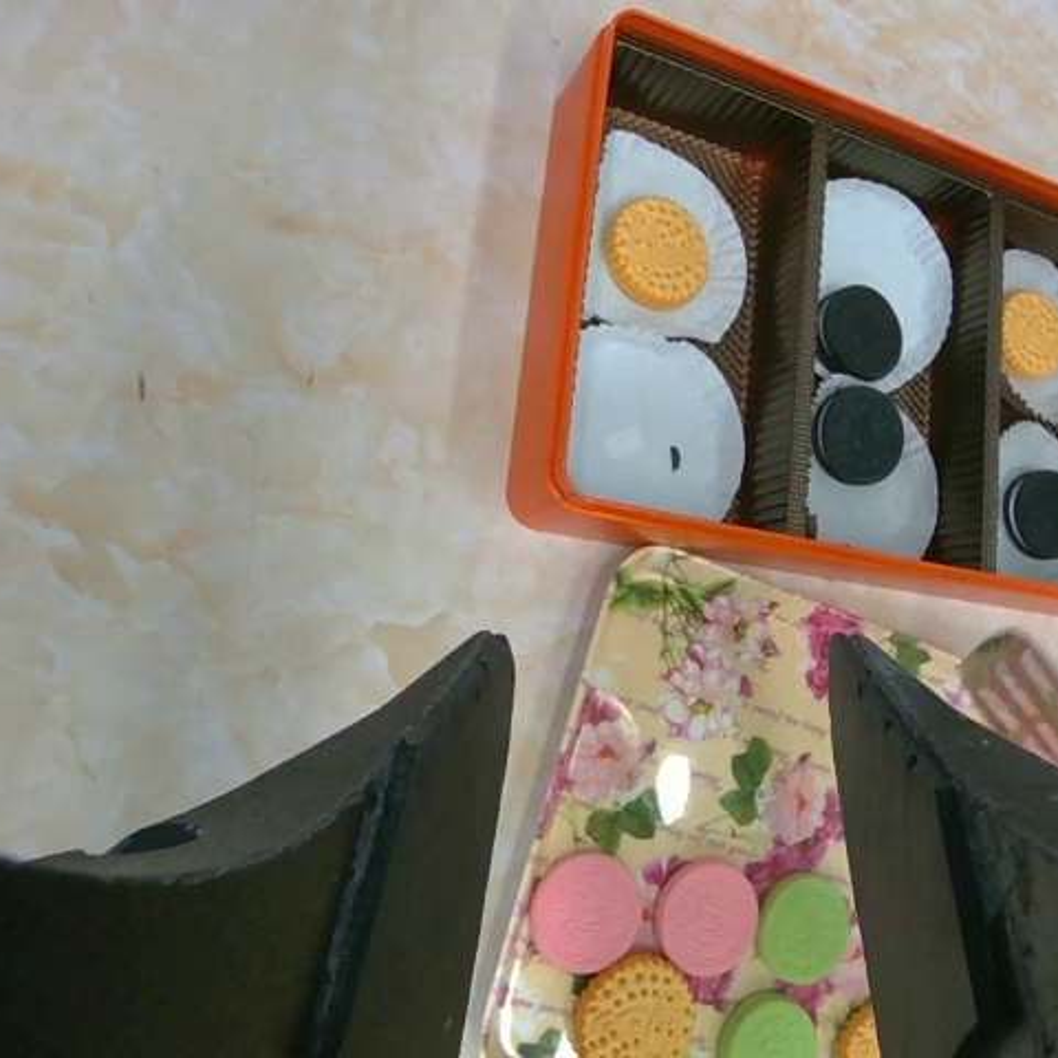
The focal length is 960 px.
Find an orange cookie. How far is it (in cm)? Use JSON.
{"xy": [655, 232], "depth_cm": 41.1}
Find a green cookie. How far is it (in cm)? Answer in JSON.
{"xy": [805, 909], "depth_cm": 40.2}
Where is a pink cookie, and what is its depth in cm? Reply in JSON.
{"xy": [708, 898], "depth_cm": 38.3}
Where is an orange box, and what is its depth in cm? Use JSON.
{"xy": [772, 131], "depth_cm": 42.7}
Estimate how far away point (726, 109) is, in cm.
41.8
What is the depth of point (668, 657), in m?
0.40
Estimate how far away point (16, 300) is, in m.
0.32
